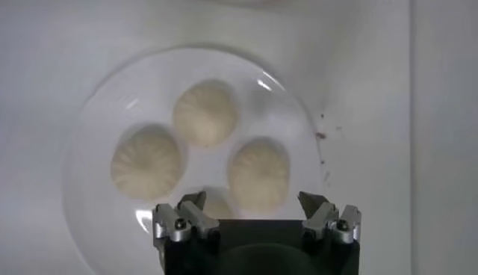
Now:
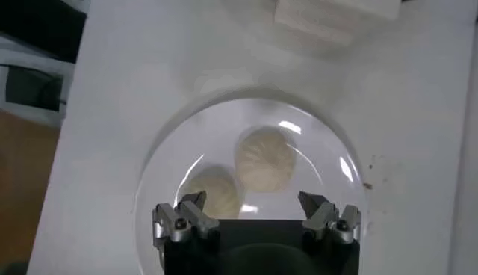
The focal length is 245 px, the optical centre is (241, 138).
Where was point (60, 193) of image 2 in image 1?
out of view
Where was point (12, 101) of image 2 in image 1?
out of view
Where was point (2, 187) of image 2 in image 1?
out of view
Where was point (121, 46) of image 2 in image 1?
out of view
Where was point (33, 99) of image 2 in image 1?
out of view
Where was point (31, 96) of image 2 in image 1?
out of view
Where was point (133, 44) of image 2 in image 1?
out of view
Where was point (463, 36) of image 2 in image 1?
out of view
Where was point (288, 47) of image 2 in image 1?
out of view
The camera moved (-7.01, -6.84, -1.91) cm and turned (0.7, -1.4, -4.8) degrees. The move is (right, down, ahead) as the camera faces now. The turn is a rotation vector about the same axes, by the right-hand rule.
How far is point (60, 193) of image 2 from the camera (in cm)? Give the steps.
Same point in image 1: out of view, so can't triangulate
Depth by eye ≈ 30.8 cm
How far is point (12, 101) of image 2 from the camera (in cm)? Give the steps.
Same point in image 1: out of view, so can't triangulate
Depth by eye ≈ 78.0 cm
